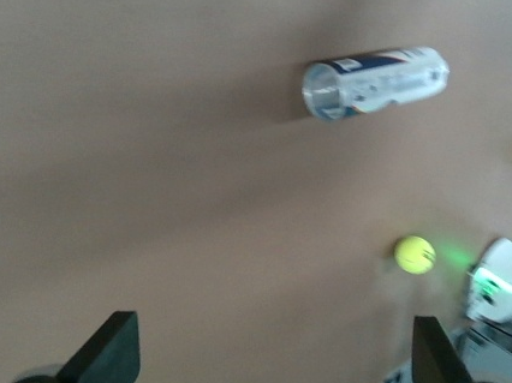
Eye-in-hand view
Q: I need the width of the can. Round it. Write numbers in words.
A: seven centimetres
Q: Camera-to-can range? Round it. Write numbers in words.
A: fifty-nine centimetres
